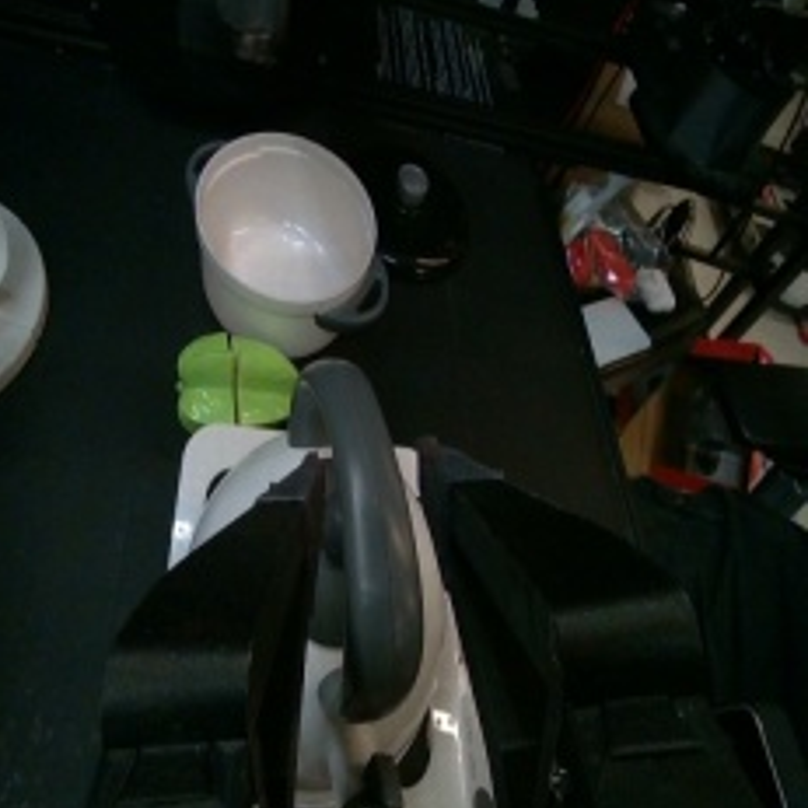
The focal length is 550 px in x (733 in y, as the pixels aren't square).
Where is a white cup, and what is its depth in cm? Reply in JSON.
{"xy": [278, 232], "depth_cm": 42.8}
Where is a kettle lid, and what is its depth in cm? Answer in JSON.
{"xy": [421, 194], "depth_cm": 46.2}
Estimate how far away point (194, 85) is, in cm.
46.2
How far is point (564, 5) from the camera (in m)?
0.717
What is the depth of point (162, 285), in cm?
38.5
